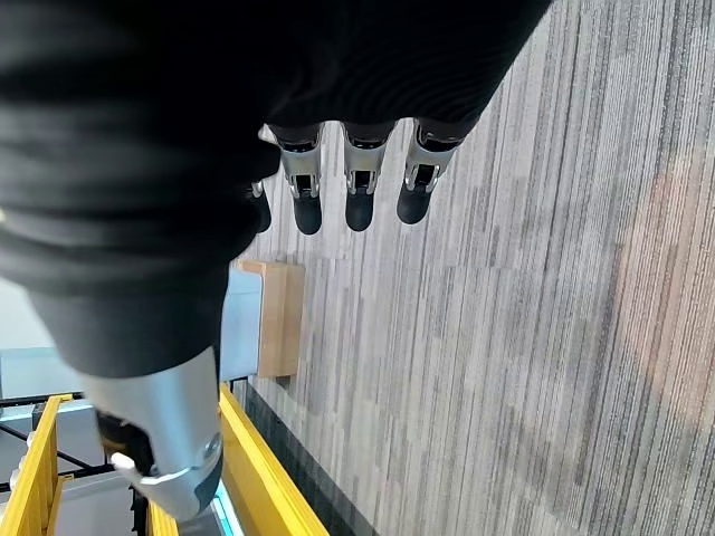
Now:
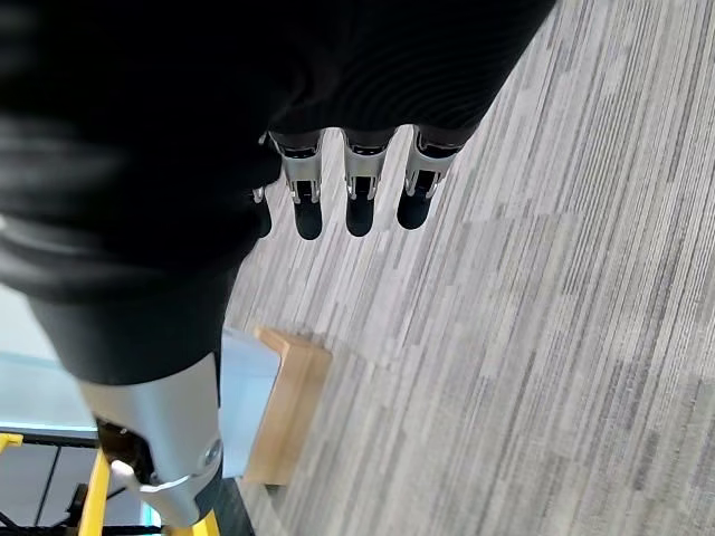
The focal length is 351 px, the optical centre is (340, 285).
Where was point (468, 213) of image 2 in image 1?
hidden
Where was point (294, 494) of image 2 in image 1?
[302, 378]
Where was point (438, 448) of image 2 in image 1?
[383, 300]
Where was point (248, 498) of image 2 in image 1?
[272, 397]
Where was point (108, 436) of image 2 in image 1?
on the gripper
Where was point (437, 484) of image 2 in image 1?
[386, 325]
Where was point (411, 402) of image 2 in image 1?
[362, 277]
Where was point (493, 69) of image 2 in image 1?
on the gripper
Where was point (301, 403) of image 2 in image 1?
[288, 309]
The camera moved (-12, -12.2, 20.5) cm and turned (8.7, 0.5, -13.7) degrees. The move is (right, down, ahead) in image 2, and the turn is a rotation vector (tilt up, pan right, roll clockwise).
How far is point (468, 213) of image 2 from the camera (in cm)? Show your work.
Match in image 1: hidden, so can't triangulate
Depth by eye ≈ 79.6 cm
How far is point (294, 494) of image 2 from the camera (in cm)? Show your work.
Match in image 1: (302, 378)
Lens distortion: small
With the camera's turn undone = (302, 378) rotated by (-8.7, -0.5, 13.7) degrees = (268, 425)
Shift in y = 425 − 494 = -69 px
Pixels from centre = 425 − 285 = 140 px
Depth = (focal length × move down − pixels from centre × move ahead) / shift = (351 × (-12.2) − 140 × 20.5) / (-69) = (-4282.2 − 2870) / (-69) = -7152.2 / (-69) = 103.7 cm
